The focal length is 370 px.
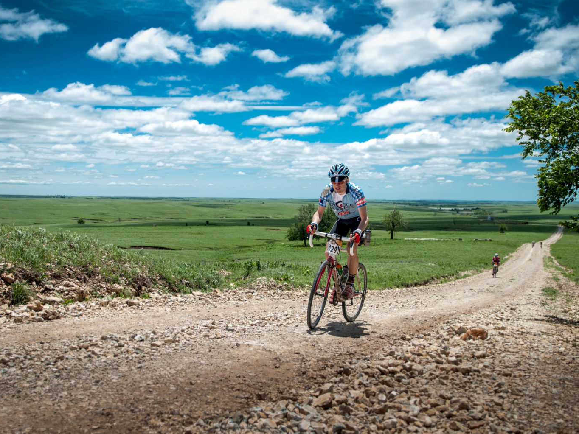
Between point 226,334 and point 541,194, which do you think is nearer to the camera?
point 226,334

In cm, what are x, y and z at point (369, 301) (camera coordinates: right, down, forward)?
(292, 305, 1328)

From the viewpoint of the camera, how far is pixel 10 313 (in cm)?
778

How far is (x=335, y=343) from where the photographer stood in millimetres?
6780

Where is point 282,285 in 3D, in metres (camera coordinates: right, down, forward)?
(-0.25, 2.59, 13.90)

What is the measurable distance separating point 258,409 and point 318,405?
27.9 inches

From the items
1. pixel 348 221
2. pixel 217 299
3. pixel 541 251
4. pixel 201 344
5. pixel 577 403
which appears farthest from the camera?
pixel 541 251

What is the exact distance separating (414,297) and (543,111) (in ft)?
26.7

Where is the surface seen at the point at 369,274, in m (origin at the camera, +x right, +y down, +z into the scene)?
(4.73, 3.38, 21.52)

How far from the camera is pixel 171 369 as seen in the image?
5213mm

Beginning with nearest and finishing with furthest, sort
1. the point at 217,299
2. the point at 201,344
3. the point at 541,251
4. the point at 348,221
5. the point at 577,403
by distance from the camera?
the point at 577,403, the point at 201,344, the point at 348,221, the point at 217,299, the point at 541,251

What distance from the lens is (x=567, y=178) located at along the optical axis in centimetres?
1075

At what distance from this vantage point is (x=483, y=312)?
11159 mm

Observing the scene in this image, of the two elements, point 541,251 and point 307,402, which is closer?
point 307,402

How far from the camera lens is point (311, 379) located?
5.14 meters

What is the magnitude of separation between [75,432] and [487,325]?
319 inches

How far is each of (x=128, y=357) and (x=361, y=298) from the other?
571 centimetres

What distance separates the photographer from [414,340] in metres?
7.12

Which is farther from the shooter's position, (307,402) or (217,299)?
(217,299)

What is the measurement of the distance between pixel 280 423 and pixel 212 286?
9.67 m

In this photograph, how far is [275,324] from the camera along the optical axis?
26.2 ft

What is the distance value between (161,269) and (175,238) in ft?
218

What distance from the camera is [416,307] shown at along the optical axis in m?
11.5
